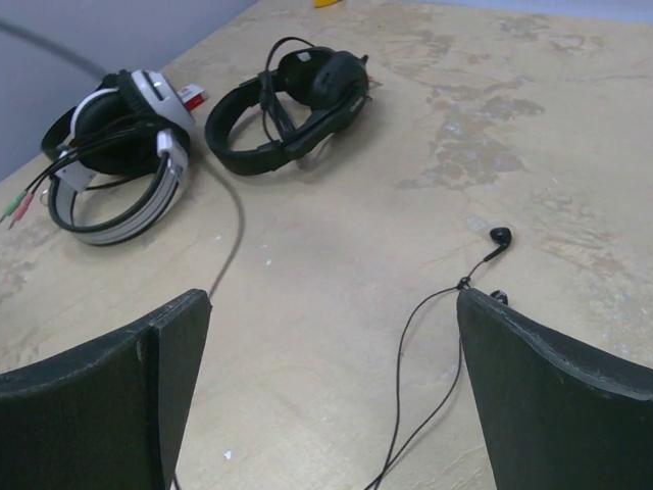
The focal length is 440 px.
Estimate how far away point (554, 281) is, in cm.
32.4
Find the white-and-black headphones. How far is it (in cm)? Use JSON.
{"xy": [129, 125], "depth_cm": 48.4}
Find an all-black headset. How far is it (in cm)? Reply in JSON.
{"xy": [320, 74], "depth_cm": 45.0}
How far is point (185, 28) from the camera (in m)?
0.776
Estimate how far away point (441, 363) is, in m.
0.307
